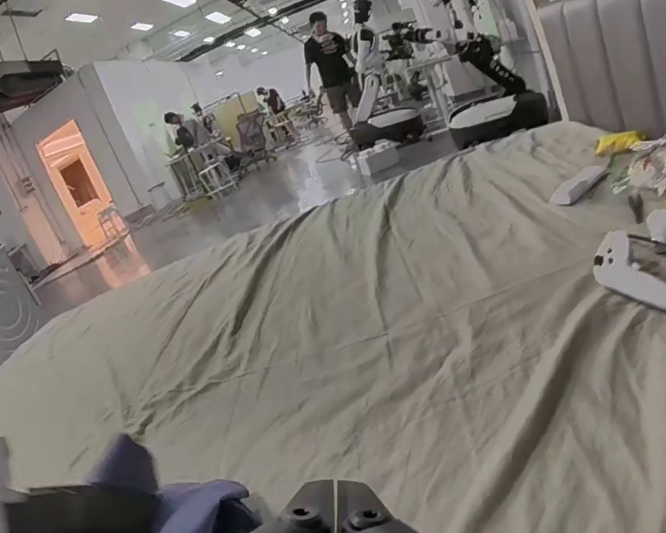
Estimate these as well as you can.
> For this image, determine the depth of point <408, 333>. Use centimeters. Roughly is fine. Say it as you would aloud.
Fifty-three centimetres.
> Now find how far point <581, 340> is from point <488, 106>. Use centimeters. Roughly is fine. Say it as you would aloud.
Two hundred seventy-seven centimetres.
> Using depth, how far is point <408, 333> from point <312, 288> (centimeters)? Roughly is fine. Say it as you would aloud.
Twenty-six centimetres.
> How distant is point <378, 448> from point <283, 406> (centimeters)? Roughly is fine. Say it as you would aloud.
Fifteen centimetres.
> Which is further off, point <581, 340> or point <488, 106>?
Point <488, 106>.
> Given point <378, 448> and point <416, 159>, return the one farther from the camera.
Point <416, 159>.
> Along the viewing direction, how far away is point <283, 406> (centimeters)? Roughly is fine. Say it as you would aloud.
Forty-nine centimetres.
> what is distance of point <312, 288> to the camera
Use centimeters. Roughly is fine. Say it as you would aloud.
Seventy-five centimetres.
